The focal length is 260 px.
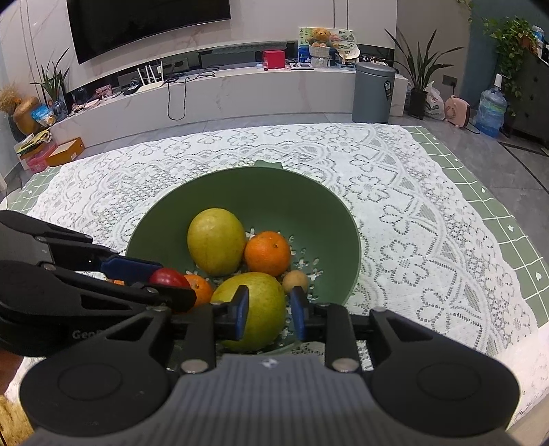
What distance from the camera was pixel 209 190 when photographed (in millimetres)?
266

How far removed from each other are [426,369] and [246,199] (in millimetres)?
248

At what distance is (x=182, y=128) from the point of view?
61.27 inches

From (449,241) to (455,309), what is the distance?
4.05 inches

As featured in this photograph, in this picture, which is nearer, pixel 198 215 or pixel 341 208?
pixel 341 208

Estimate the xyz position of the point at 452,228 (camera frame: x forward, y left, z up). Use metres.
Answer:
(0.293, -0.253, 0.003)

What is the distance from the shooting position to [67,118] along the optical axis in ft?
4.616

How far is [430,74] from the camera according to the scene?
134.3cm

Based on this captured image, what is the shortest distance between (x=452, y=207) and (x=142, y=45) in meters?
2.020

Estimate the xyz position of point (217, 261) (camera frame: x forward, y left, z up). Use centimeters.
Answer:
(23.7, 5.0, -2.8)

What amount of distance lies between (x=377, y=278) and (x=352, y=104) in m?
1.621

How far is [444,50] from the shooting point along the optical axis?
1301 mm

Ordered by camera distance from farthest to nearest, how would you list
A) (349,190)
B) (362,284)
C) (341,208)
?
(349,190) → (362,284) → (341,208)

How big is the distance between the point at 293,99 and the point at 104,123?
1.374 metres

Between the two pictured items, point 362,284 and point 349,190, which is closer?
point 362,284

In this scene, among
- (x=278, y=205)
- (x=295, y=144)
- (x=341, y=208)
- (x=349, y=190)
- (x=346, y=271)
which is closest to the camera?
(x=346, y=271)

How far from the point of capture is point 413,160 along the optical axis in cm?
41.7

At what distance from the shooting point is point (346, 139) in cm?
47.3

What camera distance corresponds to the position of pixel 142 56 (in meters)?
1.371

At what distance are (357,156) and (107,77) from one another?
2.117m

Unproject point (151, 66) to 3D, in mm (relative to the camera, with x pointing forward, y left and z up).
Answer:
(1423, 864, 1187)

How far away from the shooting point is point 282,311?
0.191m
